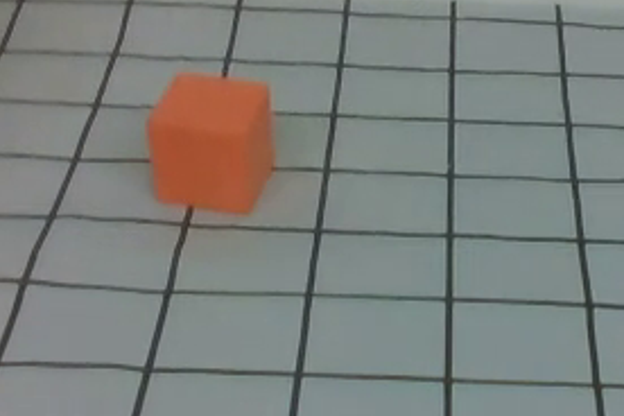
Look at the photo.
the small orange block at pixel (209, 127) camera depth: 46cm
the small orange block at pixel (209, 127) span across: 4cm
